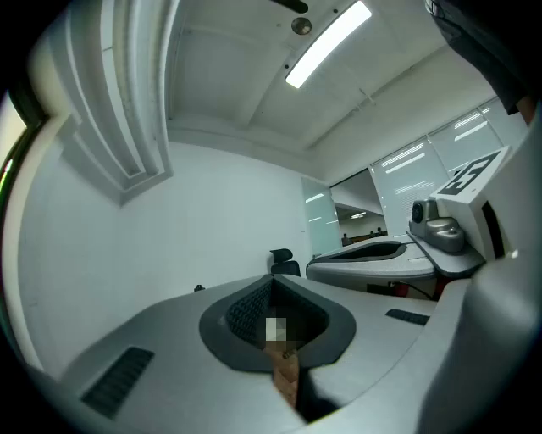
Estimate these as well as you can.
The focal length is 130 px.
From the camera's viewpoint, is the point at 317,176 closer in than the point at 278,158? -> No
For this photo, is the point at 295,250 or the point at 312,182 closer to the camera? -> point at 295,250
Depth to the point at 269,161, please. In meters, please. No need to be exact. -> 2.3
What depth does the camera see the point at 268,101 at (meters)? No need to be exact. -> 2.0
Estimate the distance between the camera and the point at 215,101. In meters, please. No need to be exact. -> 1.7
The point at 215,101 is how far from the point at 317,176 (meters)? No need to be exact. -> 2.7
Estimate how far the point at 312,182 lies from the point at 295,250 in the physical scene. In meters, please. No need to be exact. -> 1.5
